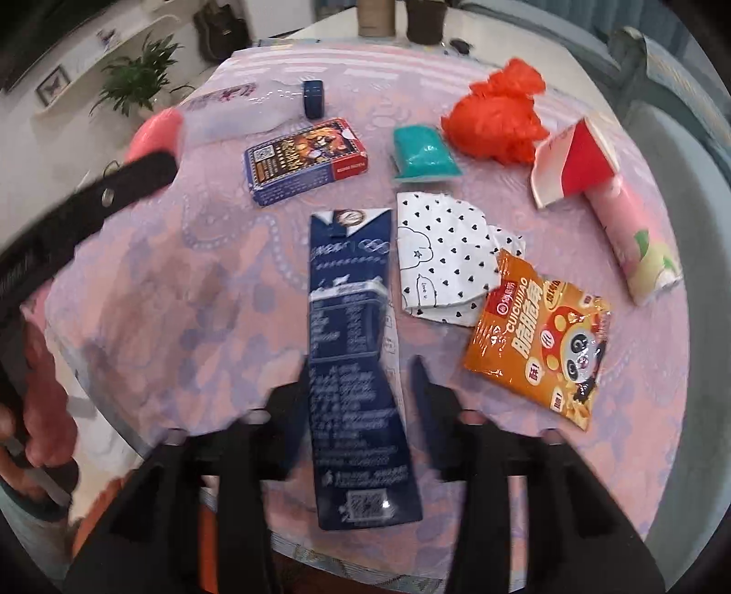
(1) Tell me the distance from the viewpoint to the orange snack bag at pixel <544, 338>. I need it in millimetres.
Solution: Approximately 140 millimetres.
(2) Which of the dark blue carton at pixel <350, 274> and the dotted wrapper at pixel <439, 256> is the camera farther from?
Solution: The dotted wrapper, it's more distant.
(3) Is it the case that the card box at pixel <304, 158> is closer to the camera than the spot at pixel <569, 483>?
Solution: No
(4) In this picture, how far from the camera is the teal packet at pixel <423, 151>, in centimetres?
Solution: The depth is 17.7 centimetres.
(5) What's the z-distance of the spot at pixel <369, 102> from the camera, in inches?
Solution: Looks like 9.6 inches.
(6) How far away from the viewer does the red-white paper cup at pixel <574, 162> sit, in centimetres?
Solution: Looks like 14.4 centimetres.
